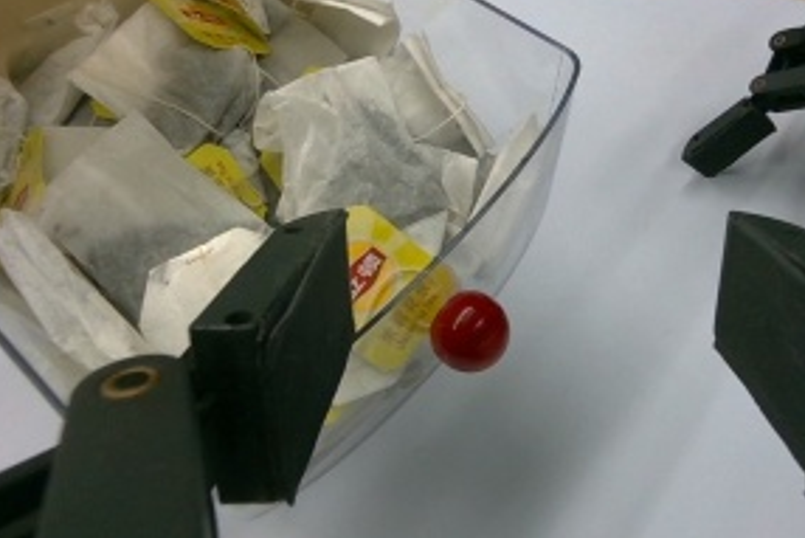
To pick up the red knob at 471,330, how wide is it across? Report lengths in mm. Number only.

16

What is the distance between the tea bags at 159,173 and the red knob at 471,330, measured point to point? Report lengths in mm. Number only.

93

